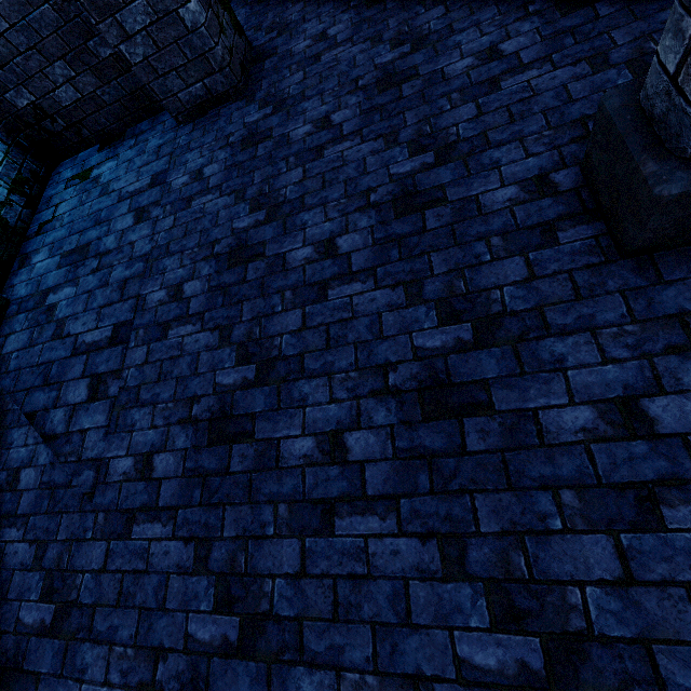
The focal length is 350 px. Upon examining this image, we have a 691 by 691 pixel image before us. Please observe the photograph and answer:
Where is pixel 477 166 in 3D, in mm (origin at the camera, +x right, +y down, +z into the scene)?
(947, -1279, 2473)

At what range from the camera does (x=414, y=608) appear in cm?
165

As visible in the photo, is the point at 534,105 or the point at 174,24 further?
the point at 174,24

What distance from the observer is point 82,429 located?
2961mm

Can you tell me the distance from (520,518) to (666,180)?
161 cm

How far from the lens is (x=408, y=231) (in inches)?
97.6

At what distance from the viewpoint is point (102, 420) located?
2.88 metres

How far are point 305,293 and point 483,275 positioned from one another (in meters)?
1.25

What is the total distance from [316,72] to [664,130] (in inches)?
133

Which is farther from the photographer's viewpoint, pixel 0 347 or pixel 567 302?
pixel 0 347

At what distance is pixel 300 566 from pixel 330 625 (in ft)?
1.01

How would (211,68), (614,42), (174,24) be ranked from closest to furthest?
(614,42)
(174,24)
(211,68)

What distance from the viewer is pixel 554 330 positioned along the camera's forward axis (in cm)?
188

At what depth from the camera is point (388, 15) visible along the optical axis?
3.59 meters

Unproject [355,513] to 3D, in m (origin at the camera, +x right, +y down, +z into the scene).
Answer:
(0.06, 0.92, 1.90)

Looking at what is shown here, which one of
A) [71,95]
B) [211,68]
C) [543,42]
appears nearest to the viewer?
[543,42]

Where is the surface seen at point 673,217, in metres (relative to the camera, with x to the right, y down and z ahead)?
(1.51, -0.59, 1.59)

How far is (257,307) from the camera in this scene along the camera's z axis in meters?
2.73

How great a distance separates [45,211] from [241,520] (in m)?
5.40

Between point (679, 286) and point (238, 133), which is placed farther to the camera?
point (238, 133)

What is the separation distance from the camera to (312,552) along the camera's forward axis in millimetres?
1905

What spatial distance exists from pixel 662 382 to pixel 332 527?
5.91 feet

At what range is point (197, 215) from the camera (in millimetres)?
3484
